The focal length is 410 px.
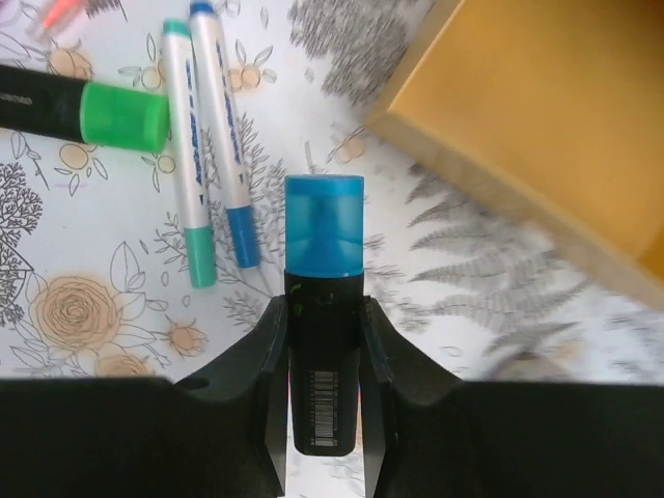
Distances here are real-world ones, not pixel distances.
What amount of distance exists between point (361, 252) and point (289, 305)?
0.093ft

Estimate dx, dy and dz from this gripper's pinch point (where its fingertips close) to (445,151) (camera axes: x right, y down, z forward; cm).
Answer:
(4.5, -5.8, 0.6)

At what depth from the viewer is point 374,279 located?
22.2cm

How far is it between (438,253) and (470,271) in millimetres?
22

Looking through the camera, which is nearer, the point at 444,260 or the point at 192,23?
the point at 192,23

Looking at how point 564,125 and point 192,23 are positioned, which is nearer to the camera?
point 192,23

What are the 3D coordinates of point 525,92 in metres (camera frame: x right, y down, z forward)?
(0.101, -0.084, 0.212)

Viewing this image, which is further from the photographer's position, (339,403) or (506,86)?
(506,86)

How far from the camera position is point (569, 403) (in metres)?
0.032

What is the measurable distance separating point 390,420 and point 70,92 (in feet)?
0.607

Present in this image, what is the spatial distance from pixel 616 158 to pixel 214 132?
21.7 cm

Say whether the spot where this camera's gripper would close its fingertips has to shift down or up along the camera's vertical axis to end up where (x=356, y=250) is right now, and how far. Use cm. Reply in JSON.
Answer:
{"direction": "up", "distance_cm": 2.0}

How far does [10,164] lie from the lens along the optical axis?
18.7 cm

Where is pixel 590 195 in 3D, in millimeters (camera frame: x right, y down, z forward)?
(146, -33, 227)

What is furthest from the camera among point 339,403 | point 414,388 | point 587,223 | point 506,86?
point 587,223

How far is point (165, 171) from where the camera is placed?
0.197 meters

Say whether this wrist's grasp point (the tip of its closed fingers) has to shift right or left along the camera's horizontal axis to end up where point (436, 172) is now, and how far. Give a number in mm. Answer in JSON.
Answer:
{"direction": "right", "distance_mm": 55}

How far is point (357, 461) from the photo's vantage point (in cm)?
24.1

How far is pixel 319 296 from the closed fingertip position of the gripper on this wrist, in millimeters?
25

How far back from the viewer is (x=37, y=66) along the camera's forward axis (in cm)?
18.1

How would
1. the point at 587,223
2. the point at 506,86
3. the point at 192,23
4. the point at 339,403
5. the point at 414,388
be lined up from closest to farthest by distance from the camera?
the point at 414,388 → the point at 339,403 → the point at 192,23 → the point at 506,86 → the point at 587,223

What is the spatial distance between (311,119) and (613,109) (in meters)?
0.165

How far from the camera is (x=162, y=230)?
0.662ft

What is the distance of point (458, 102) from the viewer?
0.683ft

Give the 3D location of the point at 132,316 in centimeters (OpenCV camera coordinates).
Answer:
(-10.2, 3.2, 20.8)

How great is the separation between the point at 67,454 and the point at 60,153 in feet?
0.662

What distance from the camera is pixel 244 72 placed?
0.636 feet
